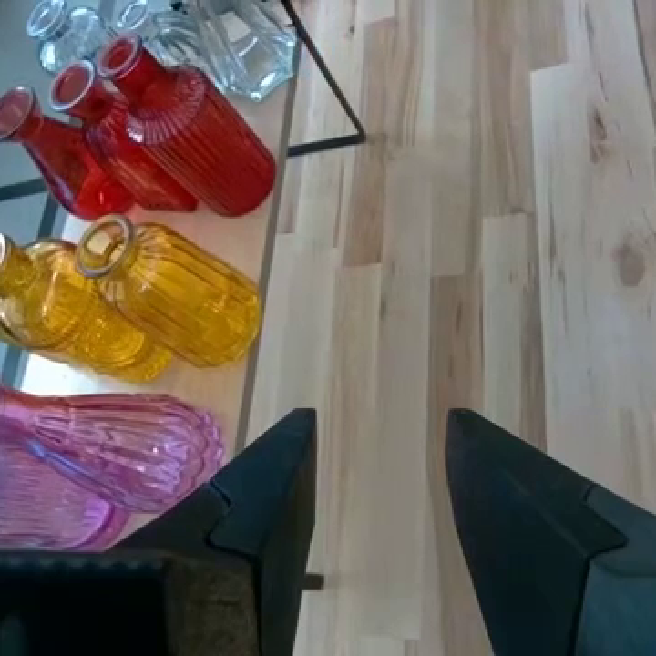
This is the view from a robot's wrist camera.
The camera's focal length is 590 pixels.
Operator: To close up the space between the gripper and the red vase at (188, 126), which way should the gripper move sideways?
Robot: Left.
Operator: If the robot picked up the yellow vase at (179, 292) and carried it over to the red vase at (188, 126), would it move up or down in the image?
Robot: Up.
Operator: Which side of the yellow vase at (179, 292) are the jaws on in the picture, left or right?
Robot: Right.
